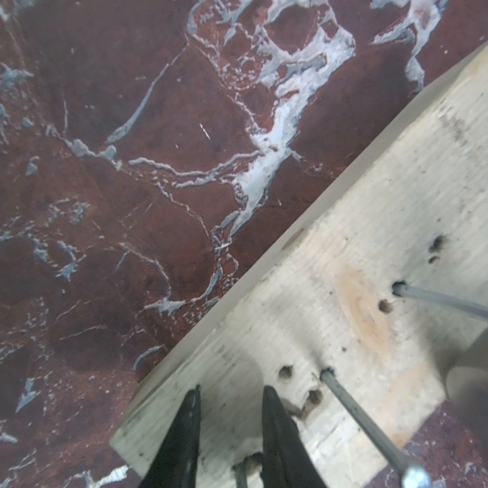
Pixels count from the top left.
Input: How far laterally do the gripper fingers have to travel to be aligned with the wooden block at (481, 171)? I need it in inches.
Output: right 3.7
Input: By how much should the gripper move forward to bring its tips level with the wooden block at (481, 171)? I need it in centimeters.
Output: 4.0
